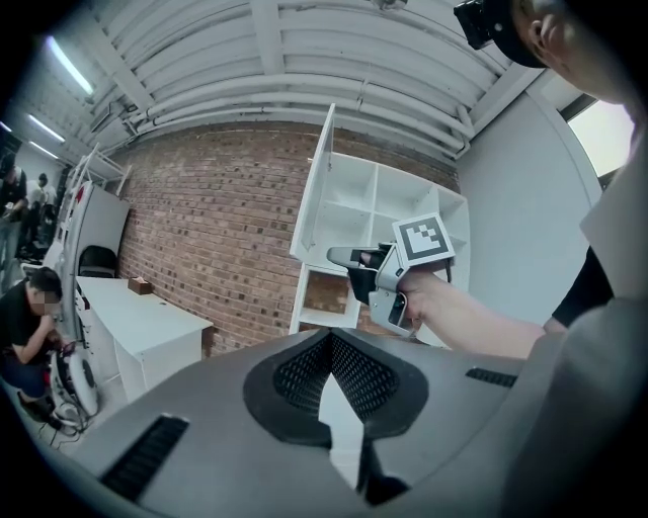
The camera is separated from pixel column 259, row 242 by 39.5 in.
Looking at pixel column 307, row 340 and pixel column 297, row 205, the camera sits closer to pixel column 307, row 340.
From the camera's viewpoint, the closer of pixel column 348, row 201 and pixel column 446, row 252 is pixel column 446, row 252.
The photo places pixel column 194, row 316 at a depth of 34.9 in.
Pixel column 297, row 205 and pixel column 259, row 242 are 14.5 in apart.
Pixel column 365, row 233 is at a depth of 32.9 in.
